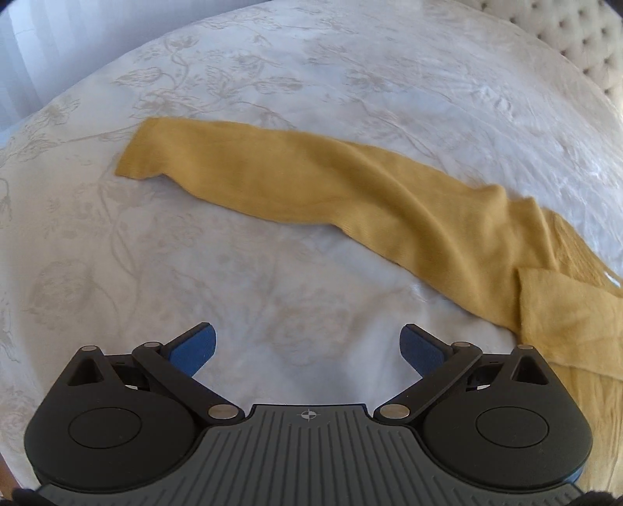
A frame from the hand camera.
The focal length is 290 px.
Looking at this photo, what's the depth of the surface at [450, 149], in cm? about 28.0 cm
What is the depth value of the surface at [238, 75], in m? about 0.306 m
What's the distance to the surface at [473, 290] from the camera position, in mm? about 199 mm
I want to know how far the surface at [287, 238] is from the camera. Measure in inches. about 8.2 in
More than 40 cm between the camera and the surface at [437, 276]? no
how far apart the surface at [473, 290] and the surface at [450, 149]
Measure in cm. about 17.1 cm
